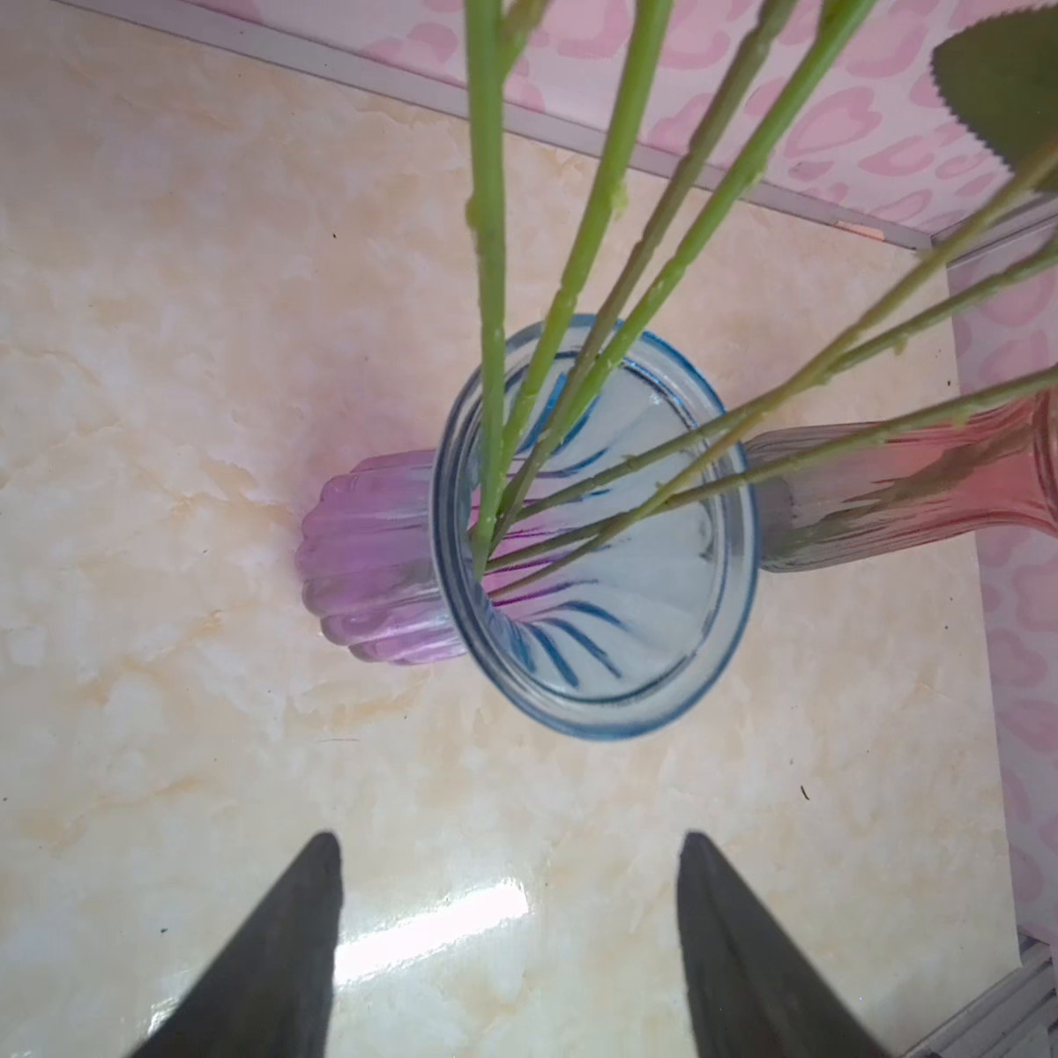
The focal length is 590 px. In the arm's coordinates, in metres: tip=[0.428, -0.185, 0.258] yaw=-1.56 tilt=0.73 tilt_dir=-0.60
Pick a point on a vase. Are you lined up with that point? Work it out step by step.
Vase: pixel (1048, 475)
Spot straight below the gripper: (283, 682)
Offset right in the image ≈ 0.312 m
Offset up in the image ≈ 0.093 m
Image right, in the arm's axes = (cos(yaw), sin(yaw)) = (cos(-1.56), sin(-1.56)) = (0.011, -1.000)
Image up, in the arm's axes = (-sin(yaw), cos(yaw)) = (1.000, 0.011)
Move = offset right × image right + offset up × image up = 0.312 × (0.011, -1.000) + 0.093 × (1.000, 0.011) = (0.096, -0.311) m
Goal = tip + move = (0.428, -0.185) + (0.096, -0.311) = (0.524, -0.496) m
Distance to move = √(0.096² + (-0.311)²) = 0.325 m
Lined up (within 0.02 m)? 0.325 ≥ 0.02, so no
